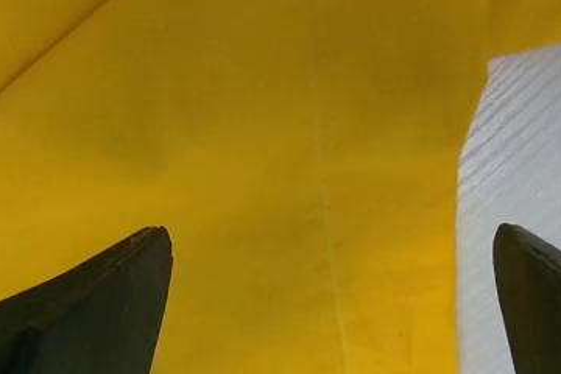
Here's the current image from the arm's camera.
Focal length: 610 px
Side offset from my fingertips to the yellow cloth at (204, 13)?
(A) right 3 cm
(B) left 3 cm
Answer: B
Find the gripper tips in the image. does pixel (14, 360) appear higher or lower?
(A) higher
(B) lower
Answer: B
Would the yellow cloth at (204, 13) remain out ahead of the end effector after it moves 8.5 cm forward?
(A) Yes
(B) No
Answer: B
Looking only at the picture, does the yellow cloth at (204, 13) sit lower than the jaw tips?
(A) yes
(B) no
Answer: B
